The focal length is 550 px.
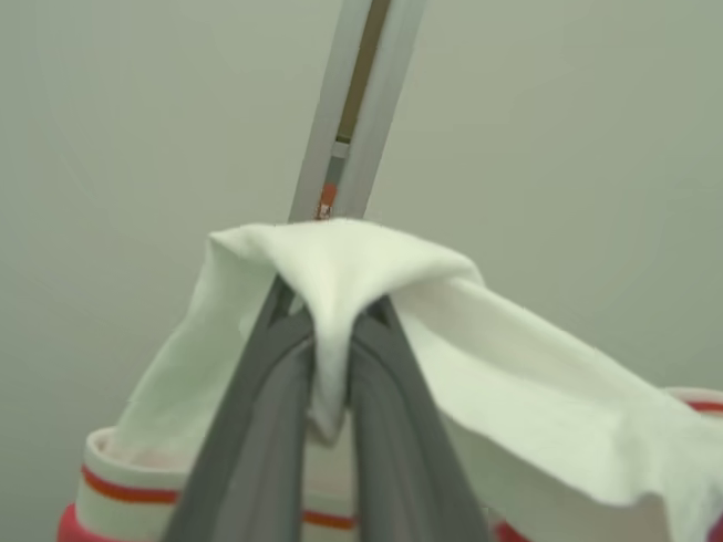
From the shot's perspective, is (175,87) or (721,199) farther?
(721,199)

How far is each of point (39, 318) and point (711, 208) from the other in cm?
90.7

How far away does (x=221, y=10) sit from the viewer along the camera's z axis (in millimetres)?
508

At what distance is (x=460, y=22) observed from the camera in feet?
1.95

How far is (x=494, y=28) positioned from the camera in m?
0.61

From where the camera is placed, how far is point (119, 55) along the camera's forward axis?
1.617 ft

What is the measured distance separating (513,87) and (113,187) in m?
0.47

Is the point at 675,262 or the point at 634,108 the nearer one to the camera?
the point at 634,108

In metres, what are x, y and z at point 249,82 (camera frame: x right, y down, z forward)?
(-0.116, -0.198, 0.542)

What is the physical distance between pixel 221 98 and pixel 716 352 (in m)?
0.88

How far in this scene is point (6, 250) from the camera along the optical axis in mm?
526

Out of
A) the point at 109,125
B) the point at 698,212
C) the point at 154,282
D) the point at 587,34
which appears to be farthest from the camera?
the point at 698,212

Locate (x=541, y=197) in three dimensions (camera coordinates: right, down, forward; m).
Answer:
(0.232, -0.097, 0.714)

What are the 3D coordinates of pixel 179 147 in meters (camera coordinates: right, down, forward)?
(-0.190, -0.130, 0.544)

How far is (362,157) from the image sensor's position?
611 mm

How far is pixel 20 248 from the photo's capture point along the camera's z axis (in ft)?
1.74

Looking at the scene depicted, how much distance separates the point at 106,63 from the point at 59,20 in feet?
0.19

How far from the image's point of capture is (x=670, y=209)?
79.6cm

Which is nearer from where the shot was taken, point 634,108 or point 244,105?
point 244,105

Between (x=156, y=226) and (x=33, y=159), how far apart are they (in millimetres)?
138

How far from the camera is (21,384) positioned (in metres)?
0.58

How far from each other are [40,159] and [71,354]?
0.22 metres

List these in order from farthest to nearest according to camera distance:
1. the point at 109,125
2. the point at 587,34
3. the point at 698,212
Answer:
the point at 698,212 → the point at 587,34 → the point at 109,125
